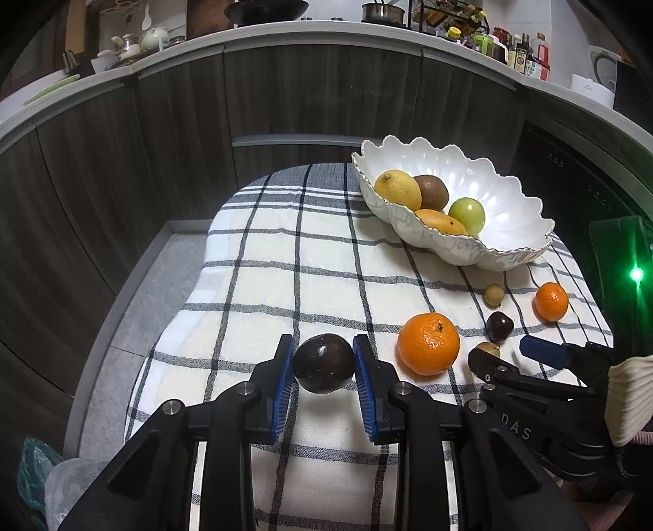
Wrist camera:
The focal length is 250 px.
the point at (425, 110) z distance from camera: 61cm
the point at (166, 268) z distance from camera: 90cm
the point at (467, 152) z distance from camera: 70cm
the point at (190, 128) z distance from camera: 67cm
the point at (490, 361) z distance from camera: 14cm
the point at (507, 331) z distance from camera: 18cm
